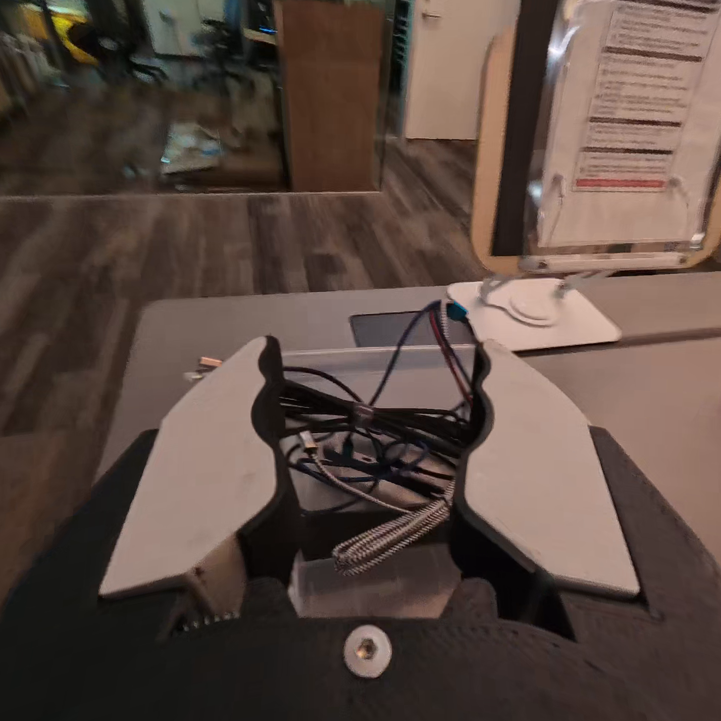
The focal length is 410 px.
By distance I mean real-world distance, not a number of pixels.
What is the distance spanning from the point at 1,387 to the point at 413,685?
179.2 centimetres

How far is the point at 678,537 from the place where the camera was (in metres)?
0.063

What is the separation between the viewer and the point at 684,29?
0.386 metres

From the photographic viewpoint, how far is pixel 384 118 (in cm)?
265.0

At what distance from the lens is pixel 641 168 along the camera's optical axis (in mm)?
434

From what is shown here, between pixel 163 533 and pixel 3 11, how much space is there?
553.6 centimetres

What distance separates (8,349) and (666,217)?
6.351 ft

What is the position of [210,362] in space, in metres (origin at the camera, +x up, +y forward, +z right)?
(-0.003, 0.357, -0.127)

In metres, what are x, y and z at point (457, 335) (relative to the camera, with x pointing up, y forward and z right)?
(0.032, 0.559, 0.136)

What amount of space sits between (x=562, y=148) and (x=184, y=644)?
494 mm

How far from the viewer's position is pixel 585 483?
0.074m

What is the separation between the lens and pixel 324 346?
0.526 metres

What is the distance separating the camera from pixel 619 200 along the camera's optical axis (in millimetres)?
442

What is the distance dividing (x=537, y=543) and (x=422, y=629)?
0.025m

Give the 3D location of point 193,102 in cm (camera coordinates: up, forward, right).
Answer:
(264.1, 434.4, -169.8)

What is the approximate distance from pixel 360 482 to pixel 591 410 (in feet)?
1.027

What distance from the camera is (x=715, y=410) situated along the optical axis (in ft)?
1.580

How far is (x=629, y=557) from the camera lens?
61 mm
